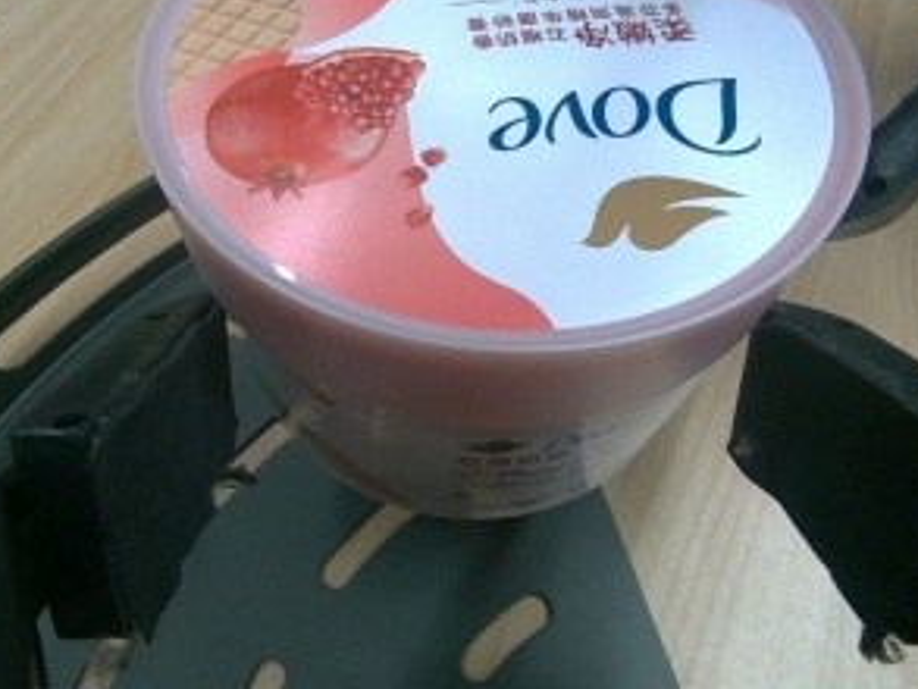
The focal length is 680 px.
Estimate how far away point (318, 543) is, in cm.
17.7
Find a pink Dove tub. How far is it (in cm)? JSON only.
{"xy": [509, 189], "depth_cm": 7.2}
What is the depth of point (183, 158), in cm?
7.5
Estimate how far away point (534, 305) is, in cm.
6.4
